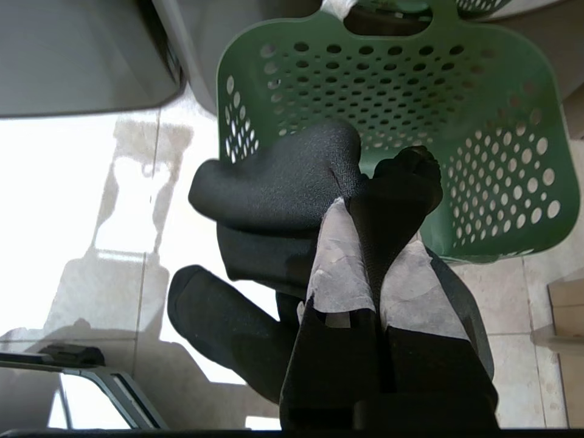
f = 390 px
Which of the surface at <18, 310> and the surface at <202, 42> is at the front, depth-wise? Return JSON.
=> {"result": "surface at <202, 42>"}
What's the distance between the surface at <18, 310> and the surface at <21, 252>? (Unit: inches) Roughly is fine. Return JSON.
=> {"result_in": 4}
In this image, which is closer: the surface at <438, 53> or the surface at <63, 115>? Return JSON.
=> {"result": "surface at <438, 53>"}
Estimate depth: the surface at <177, 251>. (Unit: inches) Roughly is fine. Return JSON.
=> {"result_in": 27}
From the camera, how far is the surface at <394, 30>? (Unit: inches) Roughly is fine. Return JSON.
=> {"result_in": 18}
What distance separates the surface at <21, 252> from the camera? (Unit: inches) Roughly is fine. Return JSON.
=> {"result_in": 27}
How far apart are the surface at <394, 30> and the surface at <63, 115> in real space, point to point? (Unit: inches) Roughly is fine. Return JSON.
=> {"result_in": 24}
